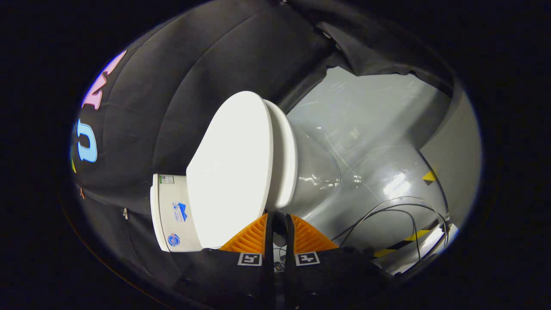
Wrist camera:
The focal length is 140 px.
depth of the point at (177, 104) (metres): 0.397
